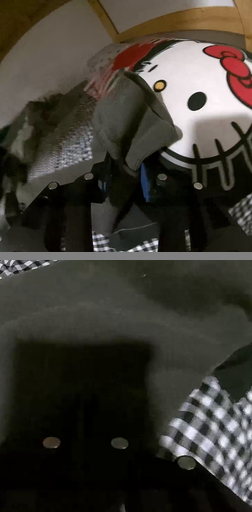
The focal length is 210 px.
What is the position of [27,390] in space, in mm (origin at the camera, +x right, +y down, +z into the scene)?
(-61, 4, 123)

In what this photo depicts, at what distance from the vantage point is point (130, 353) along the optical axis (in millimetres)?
152

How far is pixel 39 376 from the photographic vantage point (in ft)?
0.422

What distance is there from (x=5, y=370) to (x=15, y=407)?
0.027 metres

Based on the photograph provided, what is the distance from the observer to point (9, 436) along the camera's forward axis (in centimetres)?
10.9

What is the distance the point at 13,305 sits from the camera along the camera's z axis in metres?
0.150

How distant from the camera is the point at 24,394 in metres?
0.121

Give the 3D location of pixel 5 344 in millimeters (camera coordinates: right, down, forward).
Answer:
(-83, -27, 128)

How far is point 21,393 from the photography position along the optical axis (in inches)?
4.76

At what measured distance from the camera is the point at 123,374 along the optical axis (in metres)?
0.144

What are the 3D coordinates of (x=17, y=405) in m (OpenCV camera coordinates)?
(-0.065, 0.014, 0.118)

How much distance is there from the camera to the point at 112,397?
0.447ft

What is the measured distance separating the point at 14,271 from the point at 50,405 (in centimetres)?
19.9

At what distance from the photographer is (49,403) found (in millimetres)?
124
